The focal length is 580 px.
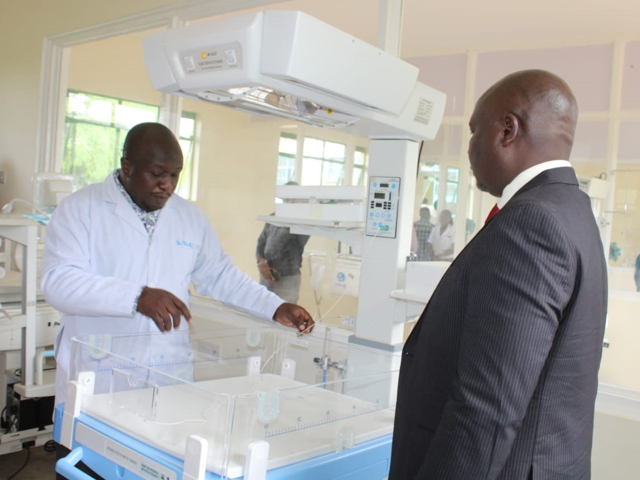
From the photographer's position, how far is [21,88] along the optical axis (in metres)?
4.91

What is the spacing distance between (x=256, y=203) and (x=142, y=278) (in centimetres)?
189

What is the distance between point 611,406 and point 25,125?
4722mm

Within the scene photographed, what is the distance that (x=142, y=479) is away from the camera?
107 centimetres

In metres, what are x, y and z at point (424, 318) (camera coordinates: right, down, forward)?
(0.16, 0.12, 0.88)

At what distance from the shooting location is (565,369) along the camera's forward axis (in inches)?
30.9

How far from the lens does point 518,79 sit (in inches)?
33.7

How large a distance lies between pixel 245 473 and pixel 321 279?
1814mm

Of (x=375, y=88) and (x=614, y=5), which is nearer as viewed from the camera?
(x=375, y=88)

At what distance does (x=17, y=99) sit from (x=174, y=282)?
3.95 meters

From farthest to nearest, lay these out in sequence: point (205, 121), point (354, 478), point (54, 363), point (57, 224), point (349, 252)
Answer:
point (205, 121)
point (54, 363)
point (349, 252)
point (57, 224)
point (354, 478)

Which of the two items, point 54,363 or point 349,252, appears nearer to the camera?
point 349,252

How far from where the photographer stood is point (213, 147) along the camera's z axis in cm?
388

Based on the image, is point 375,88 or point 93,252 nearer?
point 375,88

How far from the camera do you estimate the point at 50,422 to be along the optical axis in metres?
2.96

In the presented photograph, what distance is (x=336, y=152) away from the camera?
3.47 m

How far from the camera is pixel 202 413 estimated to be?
111cm

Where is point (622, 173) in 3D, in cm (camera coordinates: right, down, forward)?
(185, -41, 349)

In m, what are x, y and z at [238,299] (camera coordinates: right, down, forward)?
(-0.28, 0.20, 1.97)

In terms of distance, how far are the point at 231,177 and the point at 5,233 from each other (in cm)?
152

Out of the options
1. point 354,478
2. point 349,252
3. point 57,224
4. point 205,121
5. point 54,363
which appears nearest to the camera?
point 354,478

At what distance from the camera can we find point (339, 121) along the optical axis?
156 cm

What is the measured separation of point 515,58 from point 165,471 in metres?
3.39
